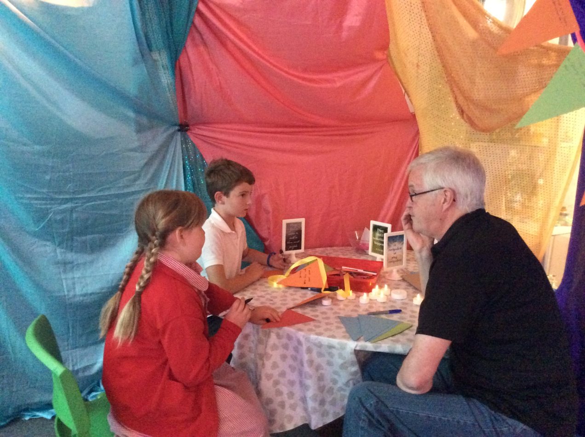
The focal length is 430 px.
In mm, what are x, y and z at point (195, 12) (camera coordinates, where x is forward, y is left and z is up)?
(2232, 497, 1059)

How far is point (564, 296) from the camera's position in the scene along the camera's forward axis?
1.99m

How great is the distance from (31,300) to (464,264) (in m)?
2.04

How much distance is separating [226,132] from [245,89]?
0.87 feet

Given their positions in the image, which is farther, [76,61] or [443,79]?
[443,79]

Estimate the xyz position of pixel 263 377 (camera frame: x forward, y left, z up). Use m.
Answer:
(1.67, 0.11, -0.61)

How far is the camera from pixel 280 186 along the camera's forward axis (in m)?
2.69

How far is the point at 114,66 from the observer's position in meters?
2.13

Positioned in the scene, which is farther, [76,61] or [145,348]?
[76,61]

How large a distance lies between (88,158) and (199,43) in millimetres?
830

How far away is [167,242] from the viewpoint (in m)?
1.50

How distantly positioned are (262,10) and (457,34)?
1059mm

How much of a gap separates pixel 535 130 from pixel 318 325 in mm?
1663

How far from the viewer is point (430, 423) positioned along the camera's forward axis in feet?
4.39

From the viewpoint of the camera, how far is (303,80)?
8.23 feet

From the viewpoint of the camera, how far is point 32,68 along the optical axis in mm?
2012

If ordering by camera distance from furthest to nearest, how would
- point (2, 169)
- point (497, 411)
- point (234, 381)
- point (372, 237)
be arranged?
point (372, 237), point (2, 169), point (234, 381), point (497, 411)

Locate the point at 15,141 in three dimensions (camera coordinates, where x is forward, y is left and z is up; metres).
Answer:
(2.04, 1.30, 0.36)

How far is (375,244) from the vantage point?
2.41 meters

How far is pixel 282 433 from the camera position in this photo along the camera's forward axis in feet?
7.31

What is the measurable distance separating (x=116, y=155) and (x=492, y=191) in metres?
2.07

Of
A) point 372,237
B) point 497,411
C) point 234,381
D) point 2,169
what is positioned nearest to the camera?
point 497,411

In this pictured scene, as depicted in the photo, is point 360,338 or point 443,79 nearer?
point 360,338
